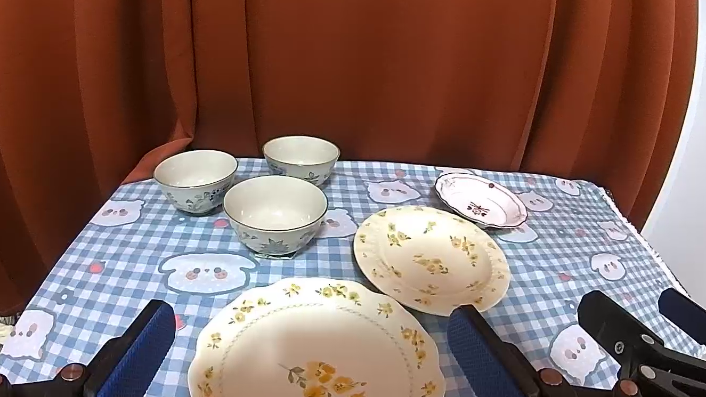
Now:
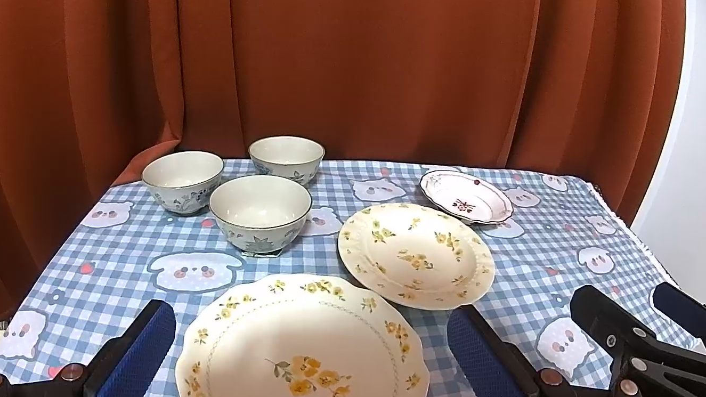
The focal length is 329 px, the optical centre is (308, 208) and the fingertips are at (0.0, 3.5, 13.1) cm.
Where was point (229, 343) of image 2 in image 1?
[242, 348]
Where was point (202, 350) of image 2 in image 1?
[215, 354]
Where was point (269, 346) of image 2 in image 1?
[283, 351]
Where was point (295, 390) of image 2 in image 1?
[310, 396]
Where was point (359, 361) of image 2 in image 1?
[375, 367]
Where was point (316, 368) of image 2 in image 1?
[331, 374]
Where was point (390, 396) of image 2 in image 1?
out of view
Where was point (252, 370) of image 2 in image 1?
[265, 376]
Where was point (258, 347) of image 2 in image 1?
[272, 352]
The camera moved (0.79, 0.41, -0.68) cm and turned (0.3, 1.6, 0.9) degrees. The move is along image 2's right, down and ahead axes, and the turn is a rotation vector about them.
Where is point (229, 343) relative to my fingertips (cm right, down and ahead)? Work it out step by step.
In image 1: (242, 348)
Lens distortion: small
Without the rotation = (242, 348) rotated by (-0.3, -1.6, -0.9) degrees = (234, 352)
Parallax in y = 352 - 343 = 9 px, too small to triangulate
Depth by eye ~ 28.6 cm
Right of the camera ~ -7.5 cm
Down from the camera ~ 12.8 cm
Offset = (right, down, depth) - fingertips = (-7.5, 12.8, 28.6) - (0.0, 3.5, 13.1) = (-7.5, 9.3, 15.5) cm
Is that point where the fingertips would close? no
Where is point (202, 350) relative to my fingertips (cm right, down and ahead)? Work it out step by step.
In image 1: (215, 354)
Lens distortion: too large to triangulate
Depth by eye ~ 26.6 cm
Right of the camera ~ -9.6 cm
Down from the camera ~ 12.8 cm
Offset = (right, down, depth) - fingertips = (-9.6, 12.8, 26.6) - (0.0, 3.5, 13.1) = (-9.6, 9.3, 13.5) cm
Is that point where the fingertips would close? no
